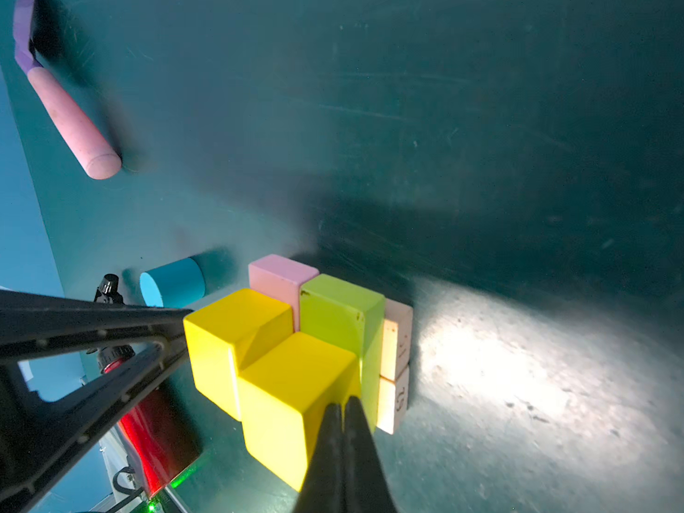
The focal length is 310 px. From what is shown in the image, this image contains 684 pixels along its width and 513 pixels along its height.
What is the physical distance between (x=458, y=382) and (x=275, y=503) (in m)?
0.201

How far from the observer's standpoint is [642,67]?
73 millimetres

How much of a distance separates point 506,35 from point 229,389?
134mm

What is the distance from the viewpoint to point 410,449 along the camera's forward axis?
150 mm

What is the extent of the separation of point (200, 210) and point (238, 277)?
0.049 m

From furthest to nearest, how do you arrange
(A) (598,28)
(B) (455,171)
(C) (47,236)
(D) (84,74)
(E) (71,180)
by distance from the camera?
(C) (47,236), (E) (71,180), (D) (84,74), (B) (455,171), (A) (598,28)

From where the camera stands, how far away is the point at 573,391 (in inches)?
4.03

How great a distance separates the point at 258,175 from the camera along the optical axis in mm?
159

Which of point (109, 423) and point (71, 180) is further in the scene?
point (71, 180)

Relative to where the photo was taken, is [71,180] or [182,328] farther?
[71,180]

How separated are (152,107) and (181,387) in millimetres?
234

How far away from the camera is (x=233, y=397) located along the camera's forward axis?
0.110 meters

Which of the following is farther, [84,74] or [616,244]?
[84,74]

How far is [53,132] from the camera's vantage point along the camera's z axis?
33.8 cm

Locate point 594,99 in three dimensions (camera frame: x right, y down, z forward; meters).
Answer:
(0.064, -0.038, 0.079)

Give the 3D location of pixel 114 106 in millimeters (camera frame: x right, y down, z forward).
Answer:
(-178, -110, 234)

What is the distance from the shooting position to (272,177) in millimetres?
154

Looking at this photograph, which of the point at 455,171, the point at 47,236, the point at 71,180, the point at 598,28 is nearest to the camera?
the point at 598,28

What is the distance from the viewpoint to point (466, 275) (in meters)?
0.111

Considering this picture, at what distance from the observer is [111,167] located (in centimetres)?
24.2

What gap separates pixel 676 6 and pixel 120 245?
376 millimetres

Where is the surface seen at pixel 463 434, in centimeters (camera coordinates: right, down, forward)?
(4.9, 6.7, 13.1)

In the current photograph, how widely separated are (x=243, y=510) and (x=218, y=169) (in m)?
0.281
